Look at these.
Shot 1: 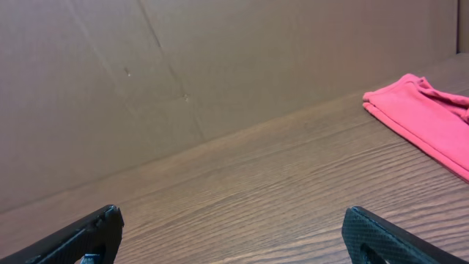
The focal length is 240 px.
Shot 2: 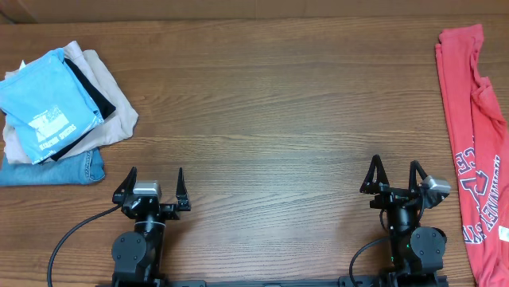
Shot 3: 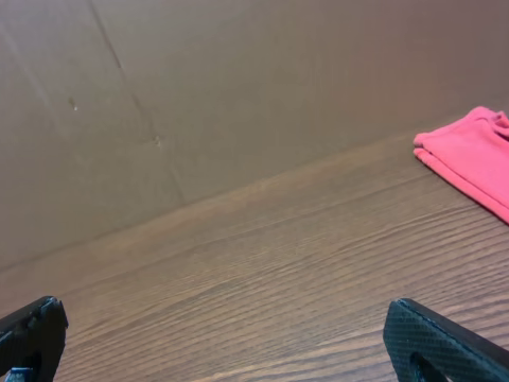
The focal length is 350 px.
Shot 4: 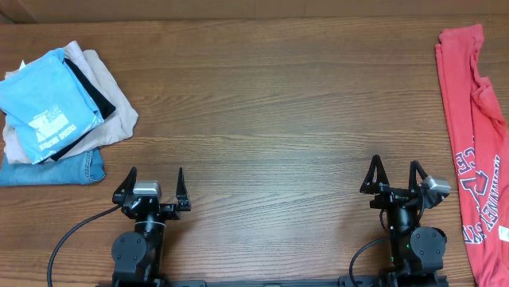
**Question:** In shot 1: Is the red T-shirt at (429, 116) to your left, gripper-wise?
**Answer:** Nope

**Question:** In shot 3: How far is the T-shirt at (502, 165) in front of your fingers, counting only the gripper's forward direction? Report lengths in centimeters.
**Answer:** I'd say 29.3 centimeters.

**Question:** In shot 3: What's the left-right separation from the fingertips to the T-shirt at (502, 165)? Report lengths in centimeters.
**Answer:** 31.3 centimeters to the right.

